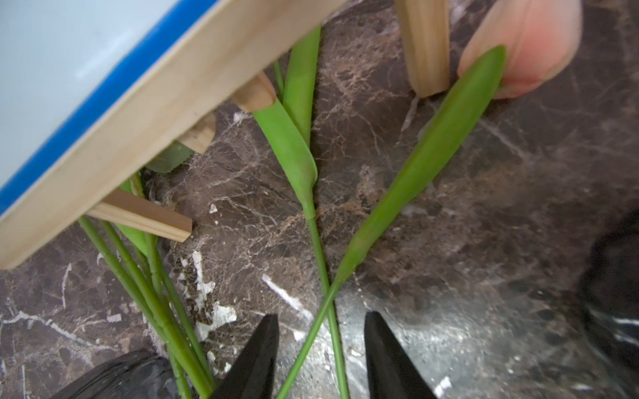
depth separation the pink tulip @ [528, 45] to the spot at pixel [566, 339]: 2 centimetres.
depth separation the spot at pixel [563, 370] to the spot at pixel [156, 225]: 4 centimetres.
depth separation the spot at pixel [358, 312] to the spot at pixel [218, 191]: 3 centimetres.
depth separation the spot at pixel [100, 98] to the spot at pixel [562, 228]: 4 centimetres.
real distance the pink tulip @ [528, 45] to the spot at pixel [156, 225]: 20 centimetres.
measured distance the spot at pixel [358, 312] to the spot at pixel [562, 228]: 11 centimetres.
